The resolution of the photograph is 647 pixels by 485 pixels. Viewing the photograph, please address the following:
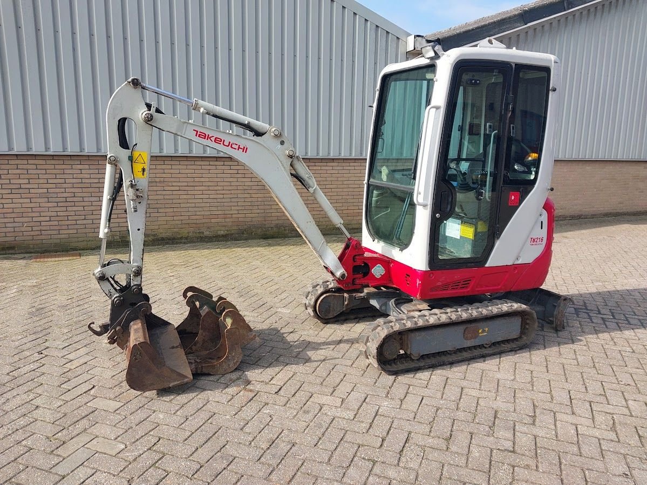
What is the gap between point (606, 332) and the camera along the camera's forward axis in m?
5.45

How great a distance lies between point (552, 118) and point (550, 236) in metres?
1.18

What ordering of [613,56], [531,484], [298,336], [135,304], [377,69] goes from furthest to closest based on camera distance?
[613,56] > [377,69] > [298,336] > [135,304] > [531,484]

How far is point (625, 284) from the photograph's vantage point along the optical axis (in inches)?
288

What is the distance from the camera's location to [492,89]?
451 cm

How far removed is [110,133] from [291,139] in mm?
5717

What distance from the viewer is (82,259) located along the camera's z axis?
26.5 feet

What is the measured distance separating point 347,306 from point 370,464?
7.95ft

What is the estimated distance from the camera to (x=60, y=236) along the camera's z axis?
8422 millimetres

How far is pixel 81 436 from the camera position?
3400 mm

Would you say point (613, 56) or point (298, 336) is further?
point (613, 56)

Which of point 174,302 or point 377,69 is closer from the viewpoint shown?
point 174,302

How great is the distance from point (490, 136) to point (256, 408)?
303 cm

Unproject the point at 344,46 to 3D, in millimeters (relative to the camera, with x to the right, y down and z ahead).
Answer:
(388, -3713, 9703)

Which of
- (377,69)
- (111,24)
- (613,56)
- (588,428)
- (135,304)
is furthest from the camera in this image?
(613,56)

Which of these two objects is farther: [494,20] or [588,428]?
[494,20]

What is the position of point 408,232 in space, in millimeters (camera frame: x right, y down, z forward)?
(791, -90, 4766)

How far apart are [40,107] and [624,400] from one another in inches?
333

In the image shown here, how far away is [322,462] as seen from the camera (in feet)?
10.5

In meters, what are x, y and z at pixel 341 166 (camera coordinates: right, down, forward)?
(0.35, -1.49, 10.11)

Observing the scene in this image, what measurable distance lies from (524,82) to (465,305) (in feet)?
6.88

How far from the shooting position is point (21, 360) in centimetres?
451

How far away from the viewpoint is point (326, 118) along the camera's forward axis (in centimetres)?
980
